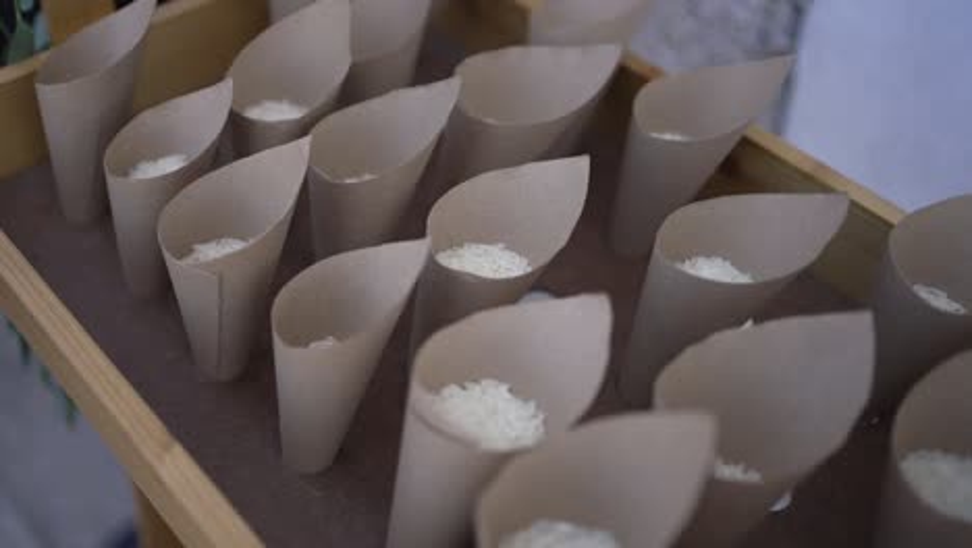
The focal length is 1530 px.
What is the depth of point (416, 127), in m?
0.830
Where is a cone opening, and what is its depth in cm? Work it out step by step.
Position in the image: (754, 231)
Edges: (657, 239), (842, 223)
Size in the image = sqrt((842 - 657)**2 + (239 - 223)**2) = 186 px
Actual size ~ 9.6 cm
Depth = focal length * actual size / size in the image = 1530 * 9.6 / 186 = 79.0 cm
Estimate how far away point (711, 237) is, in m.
0.804
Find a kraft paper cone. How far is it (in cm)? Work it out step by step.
Position in the image: (241, 270)
Edges: (200, 368), (258, 154)
Size in the image = sqrt((258 - 200)**2 + (368 - 154)**2) = 222 px
Actual size ~ 11.2 cm
Depth = focal length * actual size / size in the image = 1530 * 11.2 / 222 = 77.2 cm
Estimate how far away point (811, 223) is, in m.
0.772
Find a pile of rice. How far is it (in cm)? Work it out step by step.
Position in the image: (489, 416)
Edges: (433, 399), (543, 430)
Size in the image = sqrt((543 - 433)**2 + (430 - 399)**2) = 114 px
Actual size ~ 5.0 cm
Depth = focal length * actual size / size in the image = 1530 * 5.0 / 114 = 67.1 cm
